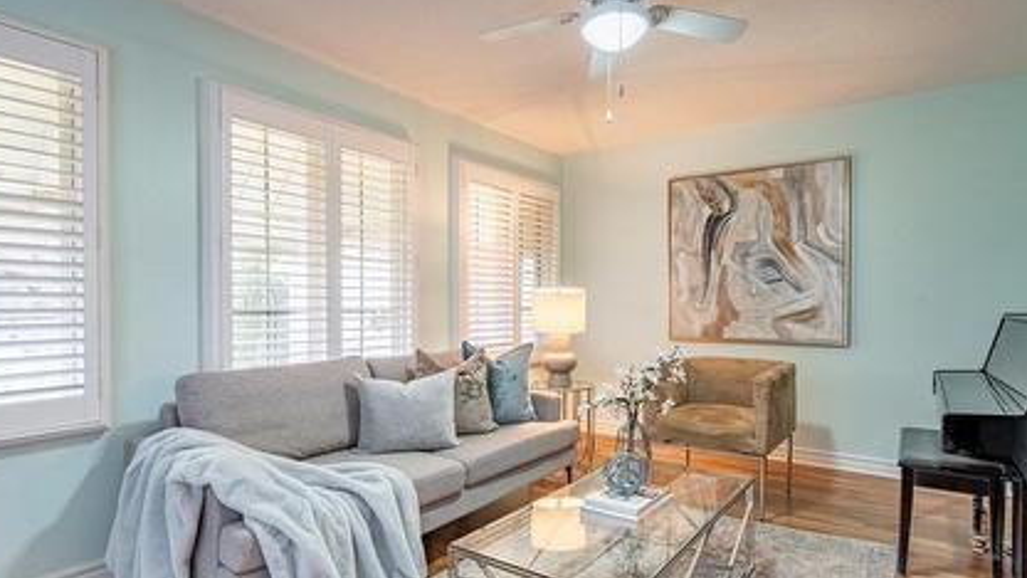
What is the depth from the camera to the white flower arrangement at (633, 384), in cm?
221.1
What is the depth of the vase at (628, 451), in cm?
216.2
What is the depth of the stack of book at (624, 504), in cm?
209.8
